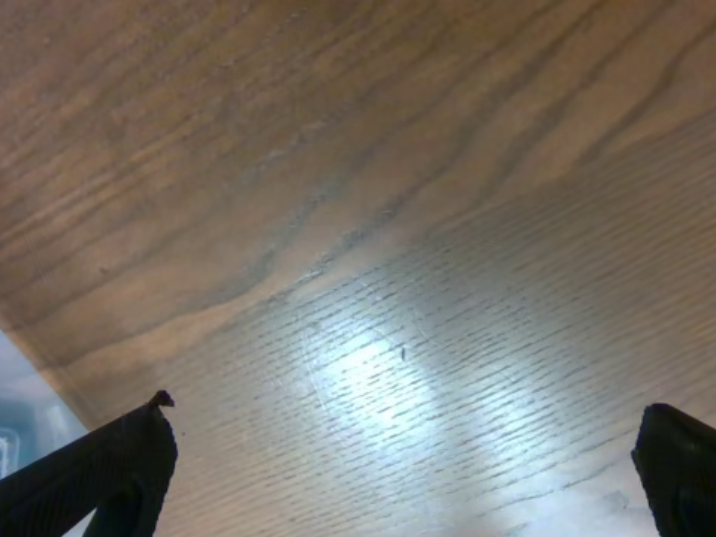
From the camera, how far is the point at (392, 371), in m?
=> The point at (392, 371) sits about 0.243 m away.
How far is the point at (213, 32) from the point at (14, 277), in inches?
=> Somewhere around 6.0 in.
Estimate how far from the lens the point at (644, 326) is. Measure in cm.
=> 22.1 cm.
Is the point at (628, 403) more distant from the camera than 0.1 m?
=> Yes.
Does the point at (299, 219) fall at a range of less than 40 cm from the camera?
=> Yes.
